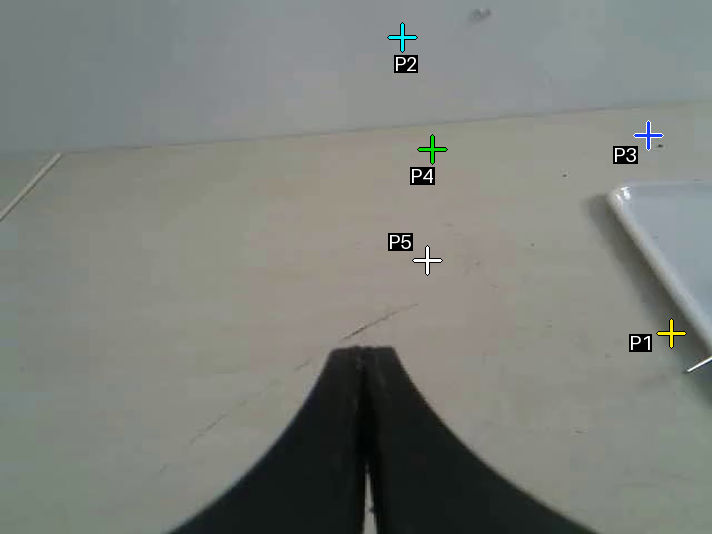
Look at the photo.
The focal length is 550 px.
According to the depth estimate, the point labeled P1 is 356 mm from the camera.
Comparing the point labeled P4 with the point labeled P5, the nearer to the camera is the point labeled P5.
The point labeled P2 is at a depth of 604 mm.
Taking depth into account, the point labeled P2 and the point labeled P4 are 126 mm apart.
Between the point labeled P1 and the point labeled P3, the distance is 318 mm.
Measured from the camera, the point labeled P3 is 597 mm away.
